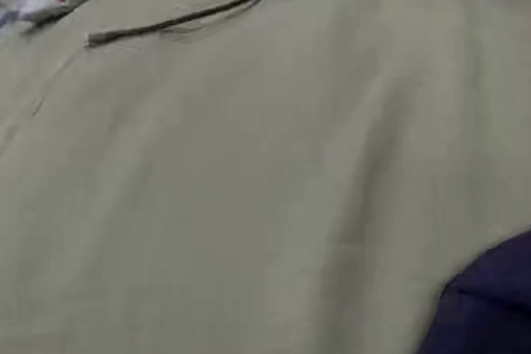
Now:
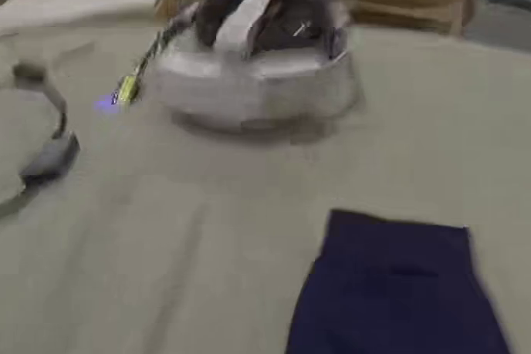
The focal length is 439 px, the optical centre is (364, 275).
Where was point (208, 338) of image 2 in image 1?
[527, 70]
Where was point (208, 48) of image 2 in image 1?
out of view
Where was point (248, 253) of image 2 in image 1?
[529, 24]
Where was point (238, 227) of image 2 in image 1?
[508, 8]
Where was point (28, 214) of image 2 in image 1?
[265, 7]
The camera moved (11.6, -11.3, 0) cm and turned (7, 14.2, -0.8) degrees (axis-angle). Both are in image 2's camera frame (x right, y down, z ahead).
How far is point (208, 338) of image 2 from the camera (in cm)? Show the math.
Match in image 1: (527, 70)
Lens distortion: too large to triangulate
Depth: about 22.6 cm
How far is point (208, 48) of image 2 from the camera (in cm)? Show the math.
Match in image 1: out of view, so can't triangulate
Depth: about 32.7 cm
